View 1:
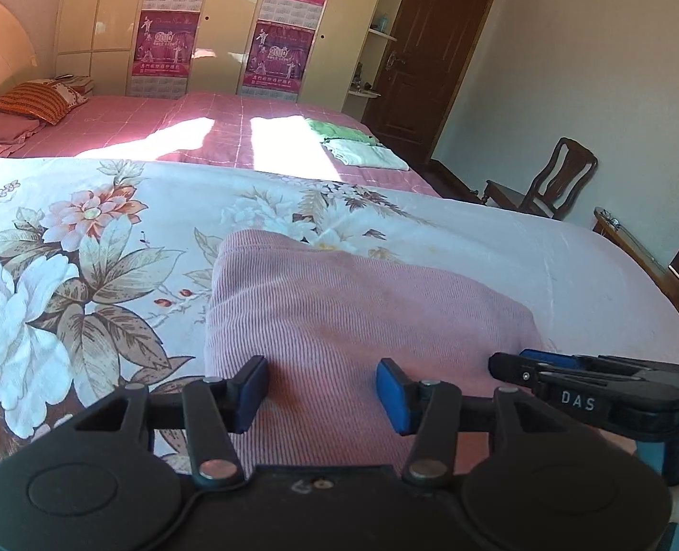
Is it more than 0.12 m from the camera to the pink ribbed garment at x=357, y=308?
yes
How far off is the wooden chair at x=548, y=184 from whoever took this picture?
Maybe 2.123 m.
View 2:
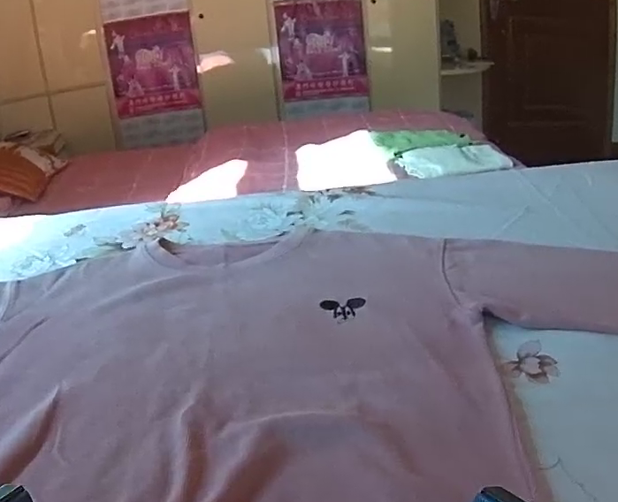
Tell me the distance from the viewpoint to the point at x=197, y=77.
Somewhere near 2.855 m.
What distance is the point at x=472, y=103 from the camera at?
3.339 m, roughly.
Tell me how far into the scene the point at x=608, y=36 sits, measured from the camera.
Roughly 3.376 m from the viewpoint.
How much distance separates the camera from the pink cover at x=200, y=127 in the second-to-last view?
Close to 1.088 m.
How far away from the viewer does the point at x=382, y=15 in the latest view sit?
2.830 m, roughly.
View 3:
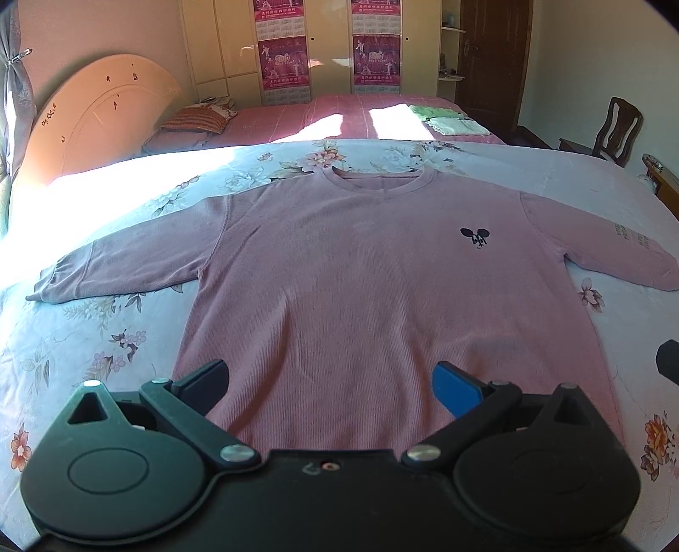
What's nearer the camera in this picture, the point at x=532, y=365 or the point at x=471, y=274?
The point at x=532, y=365 is in front.
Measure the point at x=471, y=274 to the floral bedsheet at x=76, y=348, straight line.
Close to 0.523 m.
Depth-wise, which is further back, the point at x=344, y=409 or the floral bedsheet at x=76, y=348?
That's the floral bedsheet at x=76, y=348.
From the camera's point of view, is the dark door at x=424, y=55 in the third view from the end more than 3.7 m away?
no
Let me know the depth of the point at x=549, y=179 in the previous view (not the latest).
Roughly 0.926 m.
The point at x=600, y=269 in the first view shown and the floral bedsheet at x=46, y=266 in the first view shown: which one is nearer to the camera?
Pretty sure it's the floral bedsheet at x=46, y=266 in the first view shown.
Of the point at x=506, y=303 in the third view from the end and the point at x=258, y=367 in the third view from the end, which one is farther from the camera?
That would be the point at x=506, y=303 in the third view from the end.
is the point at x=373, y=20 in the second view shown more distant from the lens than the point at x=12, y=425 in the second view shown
yes
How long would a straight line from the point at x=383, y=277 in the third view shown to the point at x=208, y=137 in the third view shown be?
I'd say 1.658 m.
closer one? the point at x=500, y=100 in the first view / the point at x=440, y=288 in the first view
Going with the point at x=440, y=288 in the first view.
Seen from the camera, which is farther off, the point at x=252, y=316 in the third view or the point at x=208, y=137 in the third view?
I think the point at x=208, y=137 in the third view.
